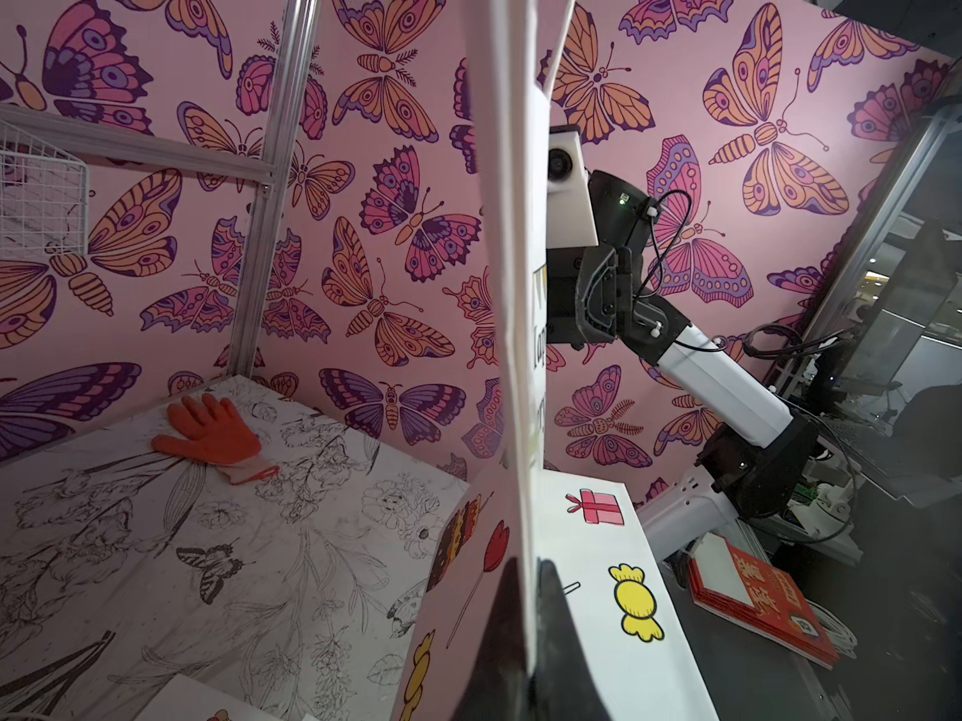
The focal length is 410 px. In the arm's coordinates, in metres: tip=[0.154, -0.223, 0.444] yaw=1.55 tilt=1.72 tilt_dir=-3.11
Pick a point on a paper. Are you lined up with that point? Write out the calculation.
Paper: pixel (531, 575)
Spot straight below the gripper: below the picture
Offset right in the picture: about -0.005 m
Offset up in the picture: about -0.010 m, ignoring height (the point only appears above the landing spot because of the viewpoint)
Picture right, in the arm's axes = (cos(yaw), sin(yaw)) = (cos(1.55), sin(1.55)) = (0.021, 1.000)
Picture up, in the arm's axes = (-sin(yaw), cos(yaw)) = (-1.000, 0.021)
Move = offset right * picture right + offset up * picture up = -0.005 * (0.021, 1.000) + (-0.010) * (-1.000, 0.021) = (0.010, -0.005) m
Goal = tip + move = (0.154, -0.223) + (0.010, -0.005) = (0.164, -0.228) m
Length of the move = sqrt(0.010^2 + (-0.005)^2) = 0.011 m
Lined up (within 0.02 m)? 0.011 < 0.02, so yes
